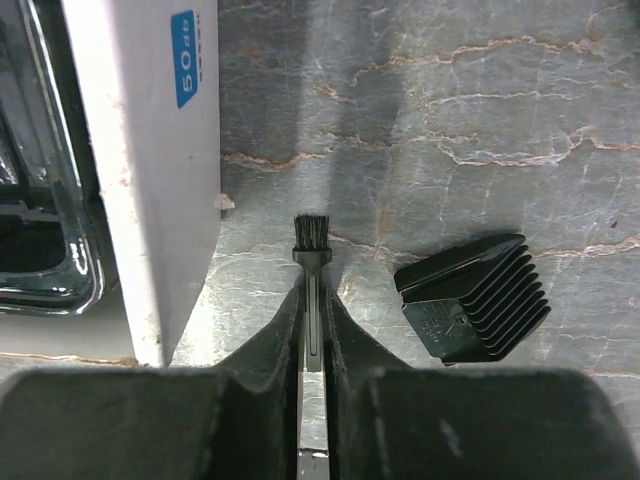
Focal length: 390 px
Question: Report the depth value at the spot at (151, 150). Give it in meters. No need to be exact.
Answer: 0.06

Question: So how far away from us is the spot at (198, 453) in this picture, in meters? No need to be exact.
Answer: 0.04

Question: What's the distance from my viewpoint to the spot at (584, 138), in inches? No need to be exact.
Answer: 4

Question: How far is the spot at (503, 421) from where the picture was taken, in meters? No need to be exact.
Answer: 0.03

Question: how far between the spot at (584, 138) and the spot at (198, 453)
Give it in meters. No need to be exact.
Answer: 0.13

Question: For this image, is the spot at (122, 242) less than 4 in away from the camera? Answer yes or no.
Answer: yes

